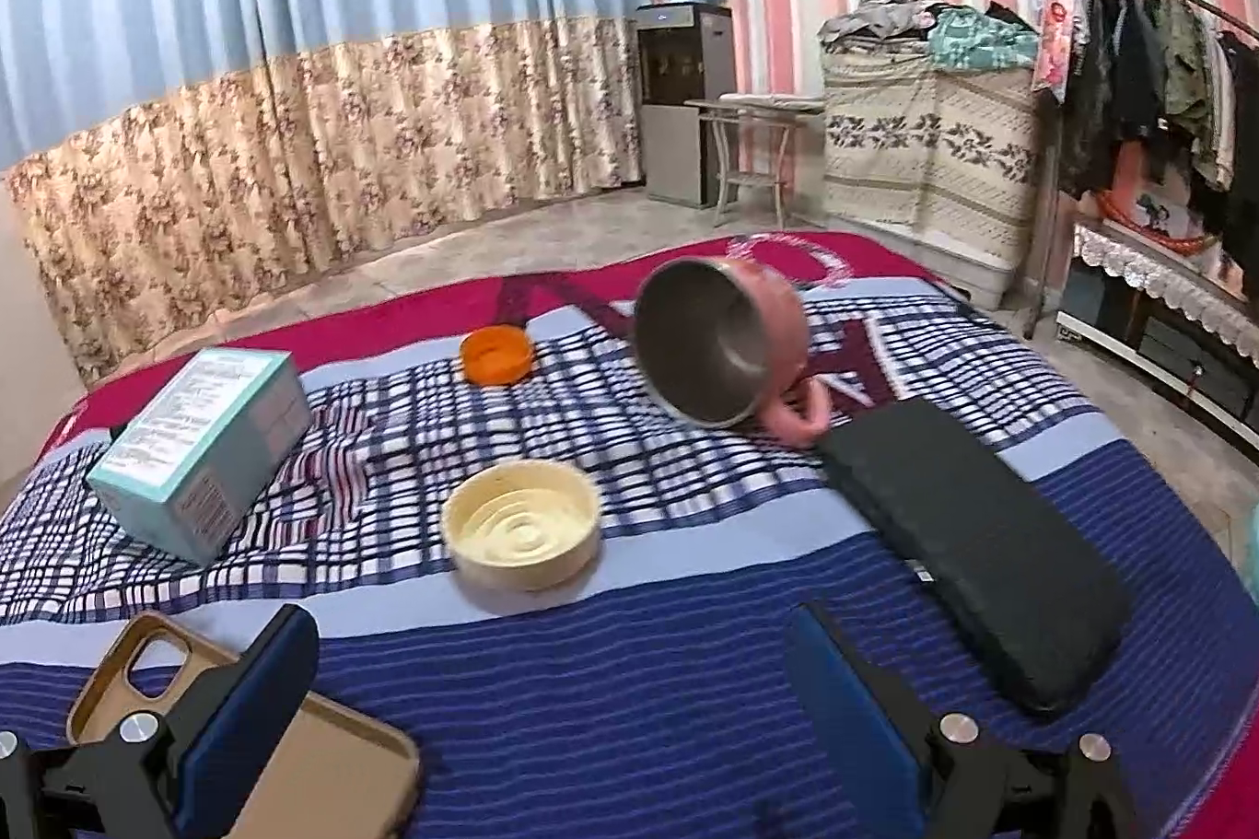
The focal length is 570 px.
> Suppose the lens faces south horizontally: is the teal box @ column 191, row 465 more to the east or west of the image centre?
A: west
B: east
B
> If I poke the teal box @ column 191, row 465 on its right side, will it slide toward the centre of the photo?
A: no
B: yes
A
